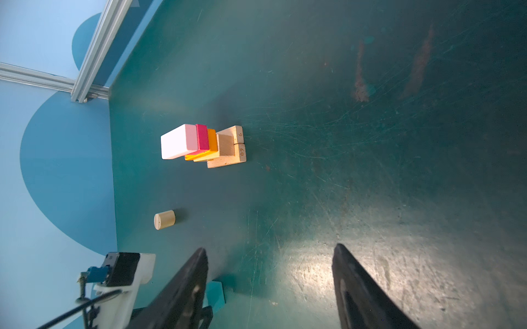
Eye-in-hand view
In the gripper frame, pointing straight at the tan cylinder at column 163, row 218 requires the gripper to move down.
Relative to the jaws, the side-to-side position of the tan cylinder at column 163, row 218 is 20.2 cm left.
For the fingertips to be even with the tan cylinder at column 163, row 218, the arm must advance 21.6 cm.
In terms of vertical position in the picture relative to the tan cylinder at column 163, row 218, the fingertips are further down.
